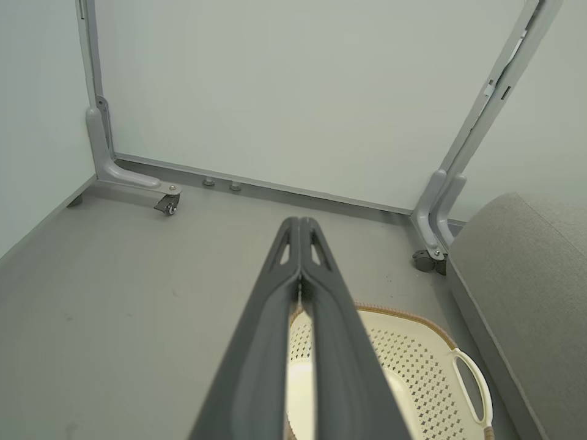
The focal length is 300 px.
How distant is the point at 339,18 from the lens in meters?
0.648

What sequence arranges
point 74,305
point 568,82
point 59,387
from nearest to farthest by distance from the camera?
point 59,387, point 74,305, point 568,82

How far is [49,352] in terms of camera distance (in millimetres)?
490

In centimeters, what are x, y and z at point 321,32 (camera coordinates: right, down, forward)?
(6.4, -43.1, 66.5)

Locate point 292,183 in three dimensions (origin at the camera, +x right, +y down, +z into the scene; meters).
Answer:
(-0.002, -0.112, 0.906)

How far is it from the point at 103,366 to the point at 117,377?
0.103 ft

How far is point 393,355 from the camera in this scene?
0.570 metres

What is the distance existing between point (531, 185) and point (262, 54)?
0.888 m

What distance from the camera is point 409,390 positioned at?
556 mm

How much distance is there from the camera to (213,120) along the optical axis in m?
0.787

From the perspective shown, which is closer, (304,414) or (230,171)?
(304,414)

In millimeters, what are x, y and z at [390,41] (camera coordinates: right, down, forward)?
(227, -417, 678)

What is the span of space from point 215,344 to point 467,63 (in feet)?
2.797

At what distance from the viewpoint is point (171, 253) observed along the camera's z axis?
0.711 meters

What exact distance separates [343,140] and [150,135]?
53.5 cm

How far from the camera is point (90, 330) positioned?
1.747ft

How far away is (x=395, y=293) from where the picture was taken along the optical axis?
30.20 inches

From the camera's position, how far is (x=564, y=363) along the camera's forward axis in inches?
17.04

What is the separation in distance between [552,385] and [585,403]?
0.050m

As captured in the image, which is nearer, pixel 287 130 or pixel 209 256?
pixel 209 256

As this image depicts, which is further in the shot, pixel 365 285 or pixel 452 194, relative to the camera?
pixel 452 194

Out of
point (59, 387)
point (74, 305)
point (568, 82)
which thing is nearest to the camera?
point (59, 387)

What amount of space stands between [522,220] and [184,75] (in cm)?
81.7
